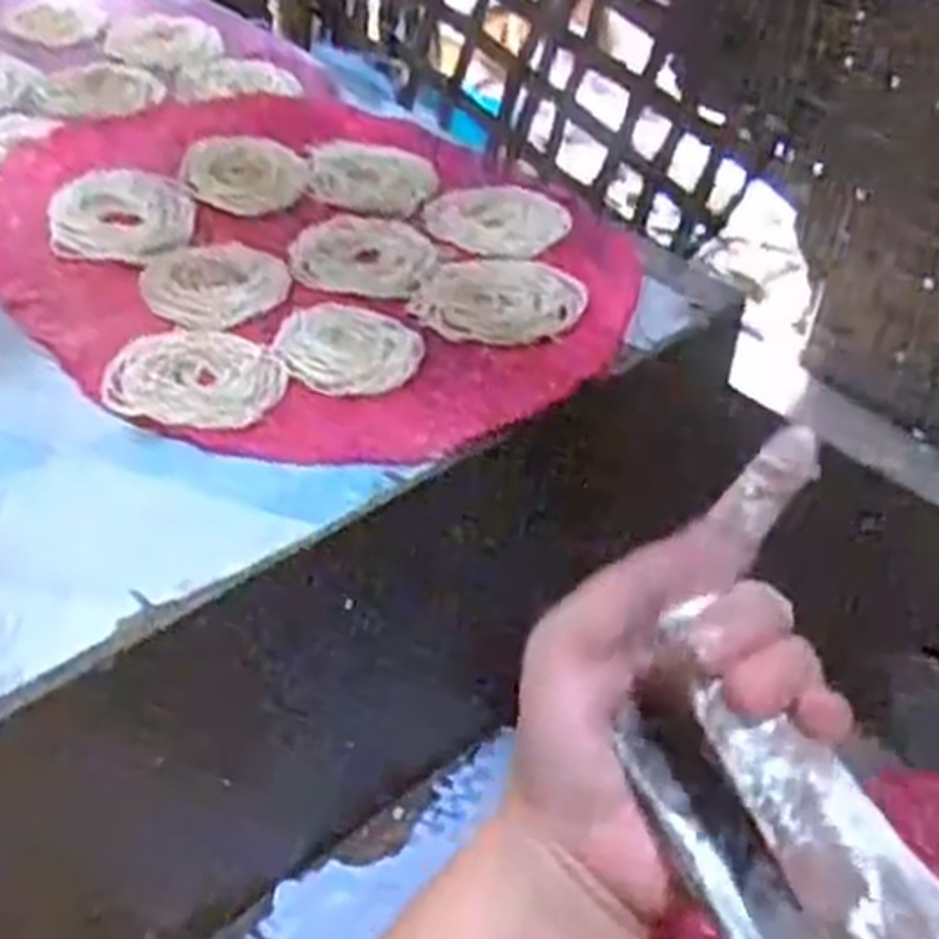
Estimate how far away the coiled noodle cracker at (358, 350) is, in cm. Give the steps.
Opposite edges: (278, 331), (416, 373)
Actual size ~ 7.2 cm
Apparent size = sqrt((416 - 278)**2 + (373 - 331)**2) = 144 px
Focal length ~ 1300 px
Depth = focal length * actual size / apparent size = 1300 * 7.2 / 144 = 65.0 cm
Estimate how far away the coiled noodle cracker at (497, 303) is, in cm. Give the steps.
Opposite edges: (409, 300), (586, 307)
Actual size ~ 9.5 cm
Apparent size = sqrt((586 - 409)**2 + (307 - 300)**2) = 177 px
Depth = focal length * actual size / apparent size = 1300 * 9.5 / 177 = 69.8 cm
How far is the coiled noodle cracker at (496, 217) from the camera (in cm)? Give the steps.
Opposite edges: (422, 222), (572, 222)
Actual size ~ 8.8 cm
Apparent size = 572 - 422 = 150 px
Depth = focal length * actual size / apparent size = 1300 * 8.8 / 150 = 76.3 cm
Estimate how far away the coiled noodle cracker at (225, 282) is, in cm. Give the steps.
Opposite edges: (139, 290), (292, 280)
Actual size ~ 8.1 cm
Apparent size = sqrt((292 - 139)**2 + (290 - 280)**2) = 153 px
Depth = focal length * actual size / apparent size = 1300 * 8.1 / 153 = 68.8 cm
